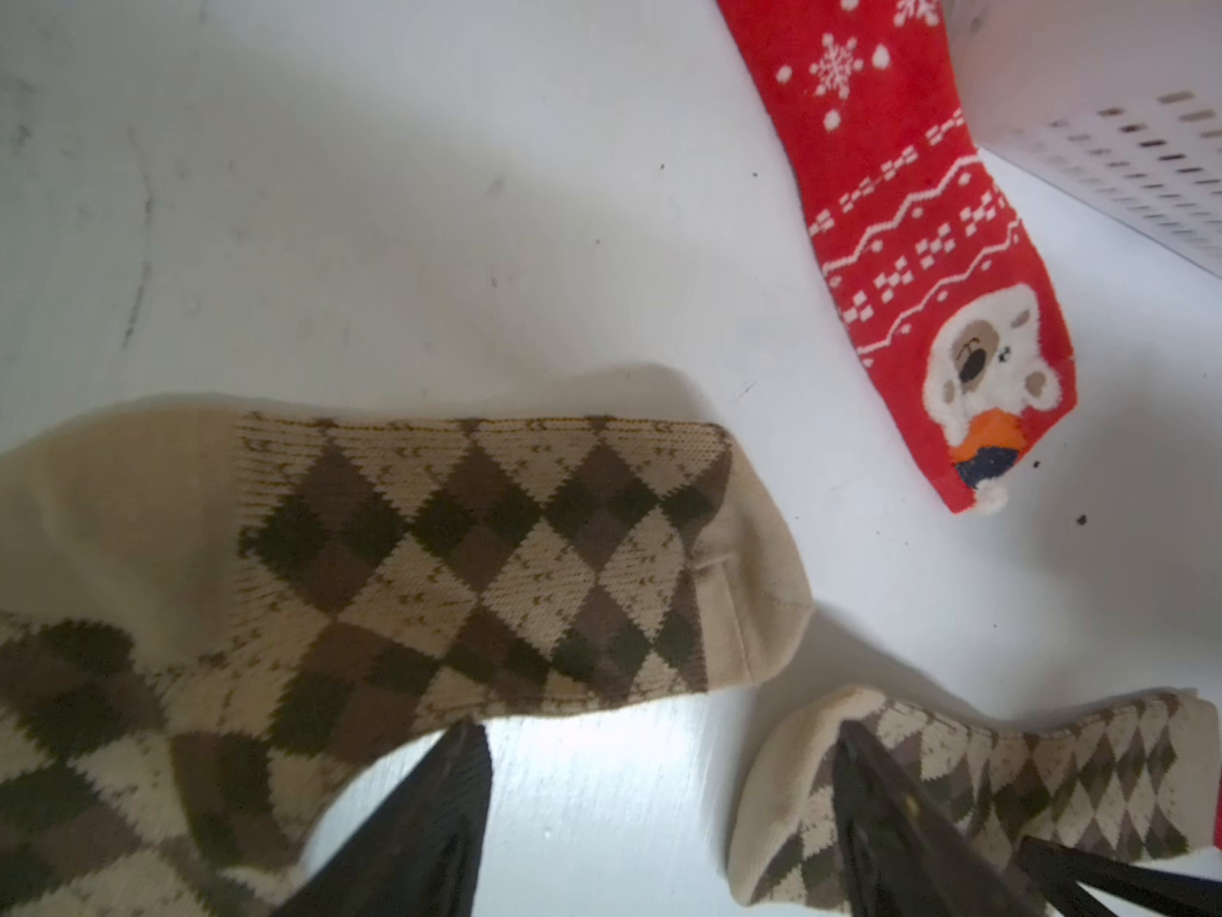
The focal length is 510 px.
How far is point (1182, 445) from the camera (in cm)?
25.1
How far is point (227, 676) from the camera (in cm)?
9.8
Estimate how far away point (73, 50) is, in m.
0.093
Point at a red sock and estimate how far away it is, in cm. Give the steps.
Pixel: (925, 253)
Edges: (822, 268), (1002, 196)
Size in the image = √((1002 − 822)² + (268 − 196)²) = 194 px
Real size ≈ 6.2 cm
Depth = focal length × real size / size in the image = 510 × 6.2 / 194 = 16.3 cm
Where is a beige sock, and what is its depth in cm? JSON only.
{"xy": [227, 594], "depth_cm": 10.3}
